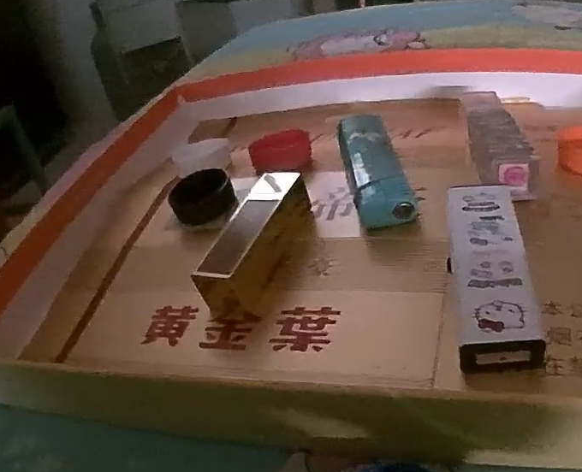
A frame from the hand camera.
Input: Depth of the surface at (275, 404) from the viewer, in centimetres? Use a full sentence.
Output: The depth of the surface at (275, 404) is 12.4 cm.
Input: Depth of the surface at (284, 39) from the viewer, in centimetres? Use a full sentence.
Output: The depth of the surface at (284, 39) is 52.6 cm.
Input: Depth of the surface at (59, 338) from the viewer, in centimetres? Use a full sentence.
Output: The depth of the surface at (59, 338) is 21.2 cm.
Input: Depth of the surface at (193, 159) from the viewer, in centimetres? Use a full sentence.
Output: The depth of the surface at (193, 159) is 27.2 cm.
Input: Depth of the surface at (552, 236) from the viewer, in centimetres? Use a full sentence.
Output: The depth of the surface at (552, 236) is 17.7 cm.
